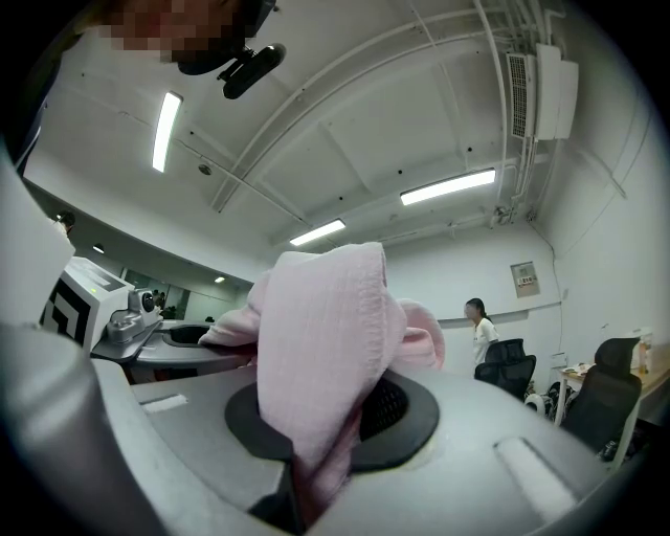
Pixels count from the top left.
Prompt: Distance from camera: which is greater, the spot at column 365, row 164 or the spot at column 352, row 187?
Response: spot at column 352, row 187

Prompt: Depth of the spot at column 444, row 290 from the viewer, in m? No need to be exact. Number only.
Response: 2.4

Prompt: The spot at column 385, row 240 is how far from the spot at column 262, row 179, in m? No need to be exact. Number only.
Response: 2.4

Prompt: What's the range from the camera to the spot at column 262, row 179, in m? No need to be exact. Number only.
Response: 2.3

